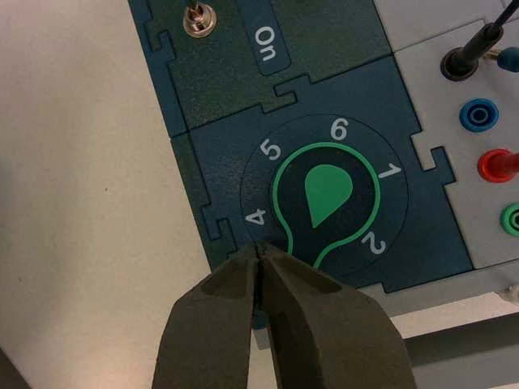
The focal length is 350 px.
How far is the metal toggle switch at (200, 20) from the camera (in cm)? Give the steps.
Real size ≈ 1.6 cm
Opposite edges: (183, 20), (216, 20)
Size in the image = 216 - 183 = 33 px
Depth = focal length · real size / size in the image = 350 · 1.6 / 33 = 17.0 cm
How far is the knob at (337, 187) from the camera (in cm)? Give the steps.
Real size ≈ 4.2 cm
Opposite edges: (282, 226), (371, 164)
Size in the image = √((371 - 282)² + (226 - 164)²) = 108 px
Depth = focal length · real size / size in the image = 350 · 4.2 / 108 = 13.6 cm
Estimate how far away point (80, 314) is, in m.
0.27
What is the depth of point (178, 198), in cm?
25.8
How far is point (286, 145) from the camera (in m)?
0.16
